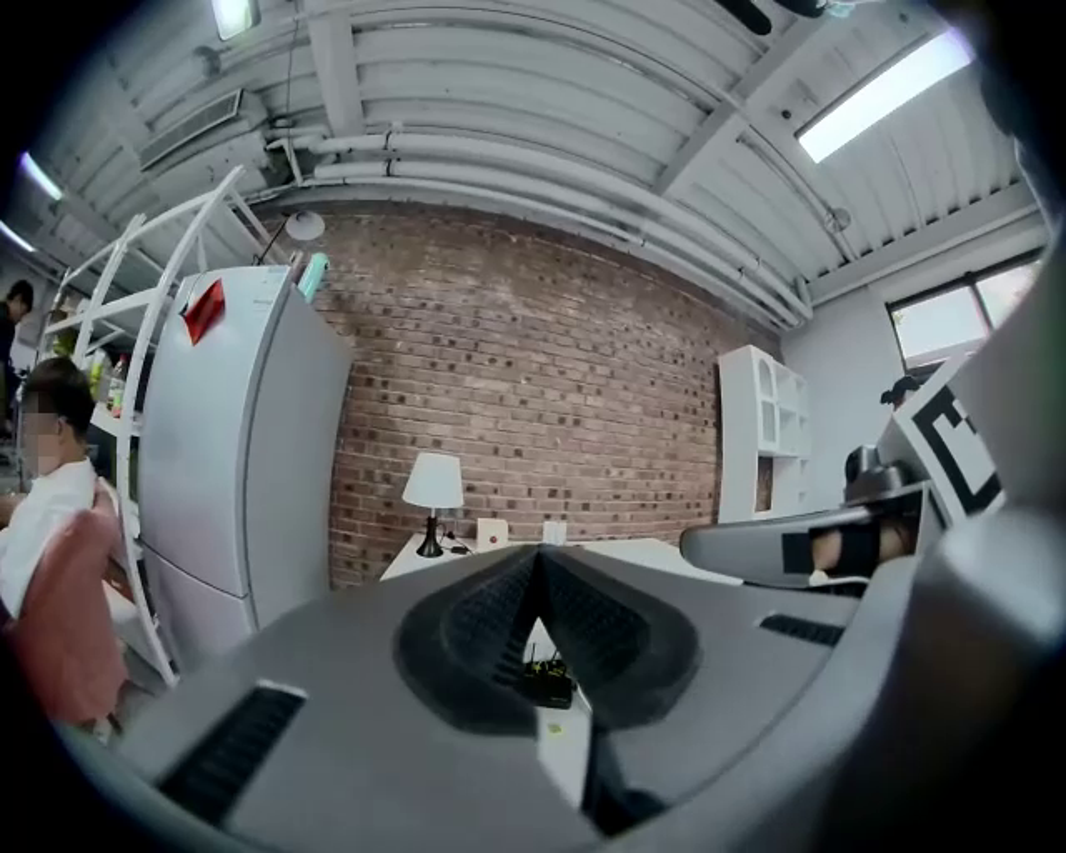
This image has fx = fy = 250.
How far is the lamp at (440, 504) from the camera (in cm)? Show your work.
Real span ~ 15.9 cm
Edges: (410, 504), (462, 504)
Span in pixels = 462 - 410 = 52 px
Distance = focal length * real span / span in pixels = 250 * 15.9 / 52 = 76.4 cm
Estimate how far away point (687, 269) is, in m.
1.332
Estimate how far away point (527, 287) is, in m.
1.140
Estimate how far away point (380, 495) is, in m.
0.901
